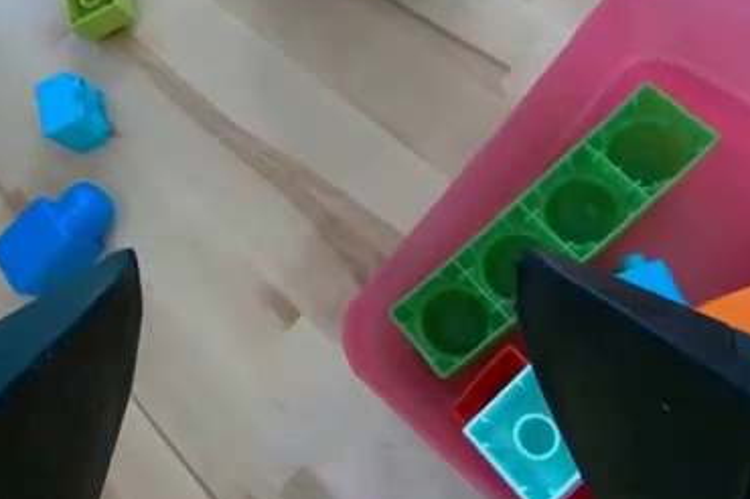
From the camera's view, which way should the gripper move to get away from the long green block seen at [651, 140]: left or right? left
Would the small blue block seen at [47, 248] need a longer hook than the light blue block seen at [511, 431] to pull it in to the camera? yes
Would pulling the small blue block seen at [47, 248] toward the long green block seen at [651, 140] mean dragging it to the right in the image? yes
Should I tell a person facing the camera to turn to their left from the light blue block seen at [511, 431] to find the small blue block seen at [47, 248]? no
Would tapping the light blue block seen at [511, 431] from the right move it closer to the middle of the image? yes
